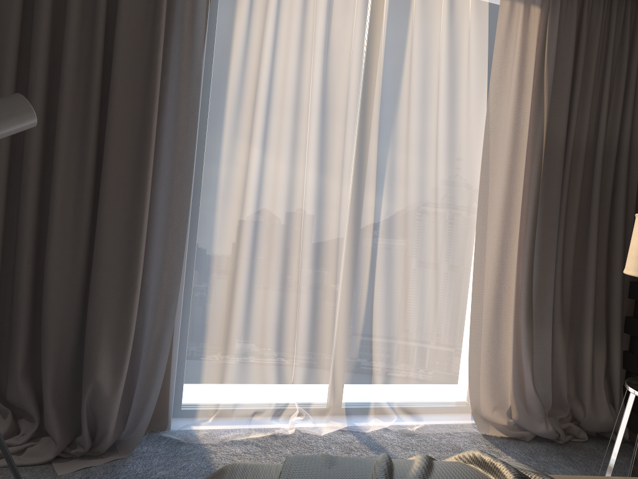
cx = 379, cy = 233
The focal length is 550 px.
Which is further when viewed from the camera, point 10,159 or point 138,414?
point 138,414

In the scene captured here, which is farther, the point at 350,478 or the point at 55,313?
the point at 55,313

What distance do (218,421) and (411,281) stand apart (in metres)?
1.18

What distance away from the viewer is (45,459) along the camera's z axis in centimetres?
217

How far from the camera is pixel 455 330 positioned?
2987 millimetres

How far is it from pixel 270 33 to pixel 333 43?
30cm

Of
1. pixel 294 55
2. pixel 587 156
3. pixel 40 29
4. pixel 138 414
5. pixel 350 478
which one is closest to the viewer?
pixel 350 478

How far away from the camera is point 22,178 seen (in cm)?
219

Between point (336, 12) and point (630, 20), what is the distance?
67.8 inches

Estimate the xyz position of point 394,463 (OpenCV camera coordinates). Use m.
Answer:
(0.03, 0.51, 1.22)

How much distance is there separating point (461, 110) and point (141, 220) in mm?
1641

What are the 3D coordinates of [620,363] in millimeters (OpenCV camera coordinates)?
(1341, 723, 3053)

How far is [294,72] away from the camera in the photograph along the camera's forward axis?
2598 millimetres

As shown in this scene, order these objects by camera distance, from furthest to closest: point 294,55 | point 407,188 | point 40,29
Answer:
point 407,188 > point 294,55 > point 40,29

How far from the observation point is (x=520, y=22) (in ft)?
9.69

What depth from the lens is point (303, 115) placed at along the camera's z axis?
2.58 meters

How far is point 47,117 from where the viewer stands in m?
2.26

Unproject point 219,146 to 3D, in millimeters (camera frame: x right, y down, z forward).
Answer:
(-736, -405, 2528)

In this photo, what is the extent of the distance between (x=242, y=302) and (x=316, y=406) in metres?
0.64

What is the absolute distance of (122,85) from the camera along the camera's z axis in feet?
7.47

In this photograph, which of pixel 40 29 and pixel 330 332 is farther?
pixel 330 332

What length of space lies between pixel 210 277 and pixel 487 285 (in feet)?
4.74

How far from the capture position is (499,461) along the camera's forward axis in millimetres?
1167
